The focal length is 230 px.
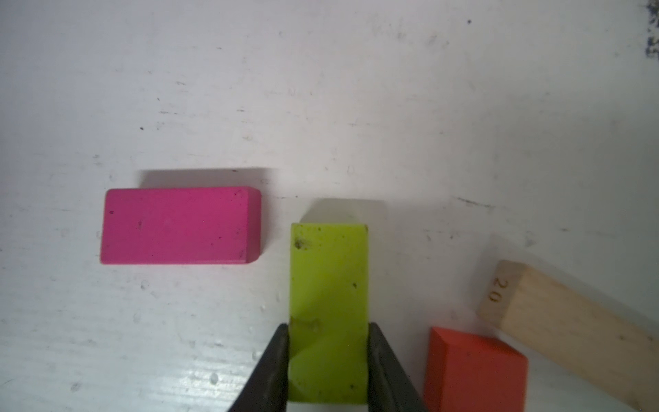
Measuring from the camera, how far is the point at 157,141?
109 millimetres

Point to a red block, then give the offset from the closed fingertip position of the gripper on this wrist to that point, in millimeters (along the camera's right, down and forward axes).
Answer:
[474,370], offset (52, 5, -13)

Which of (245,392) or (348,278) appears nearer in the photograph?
(245,392)

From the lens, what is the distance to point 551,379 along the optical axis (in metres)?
0.09

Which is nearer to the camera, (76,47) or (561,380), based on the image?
(561,380)

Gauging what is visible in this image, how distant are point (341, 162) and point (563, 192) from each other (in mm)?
97

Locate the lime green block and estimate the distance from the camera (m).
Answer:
(328,285), 0.086 m

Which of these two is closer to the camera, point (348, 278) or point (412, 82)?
point (348, 278)

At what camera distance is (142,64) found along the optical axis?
0.11m

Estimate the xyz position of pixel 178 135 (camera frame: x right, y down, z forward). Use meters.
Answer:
(-0.070, -0.030, 0.109)

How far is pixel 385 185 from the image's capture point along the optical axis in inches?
4.07

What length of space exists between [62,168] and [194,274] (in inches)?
3.17

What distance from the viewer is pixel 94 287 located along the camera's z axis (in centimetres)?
10.4

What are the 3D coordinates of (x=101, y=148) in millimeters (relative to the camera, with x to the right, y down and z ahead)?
(-108, -25, 110)

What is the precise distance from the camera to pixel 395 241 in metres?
0.10

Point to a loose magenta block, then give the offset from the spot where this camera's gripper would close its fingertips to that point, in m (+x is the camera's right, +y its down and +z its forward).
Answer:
(178, 225), offset (-0.059, -0.043, -0.004)

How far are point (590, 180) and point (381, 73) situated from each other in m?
0.10

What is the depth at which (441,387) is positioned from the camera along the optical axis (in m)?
0.08

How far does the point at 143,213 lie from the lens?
92 mm

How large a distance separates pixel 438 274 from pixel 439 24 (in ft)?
0.35

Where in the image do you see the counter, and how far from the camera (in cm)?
(321, 107), 10.7 cm
